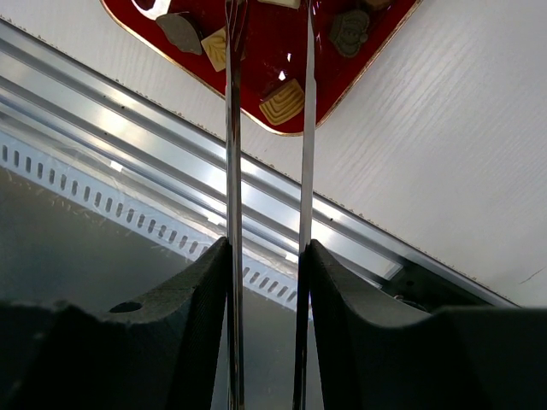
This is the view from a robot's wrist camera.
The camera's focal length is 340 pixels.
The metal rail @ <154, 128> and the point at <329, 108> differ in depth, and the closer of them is the point at <329, 108>.
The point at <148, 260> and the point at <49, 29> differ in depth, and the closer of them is the point at <49, 29>.
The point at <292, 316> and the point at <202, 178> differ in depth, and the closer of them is the point at <202, 178>.
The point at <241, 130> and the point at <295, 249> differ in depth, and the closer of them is the point at <241, 130>.
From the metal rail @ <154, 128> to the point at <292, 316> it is 23.1 cm.
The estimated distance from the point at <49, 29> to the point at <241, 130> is 15.3 cm.
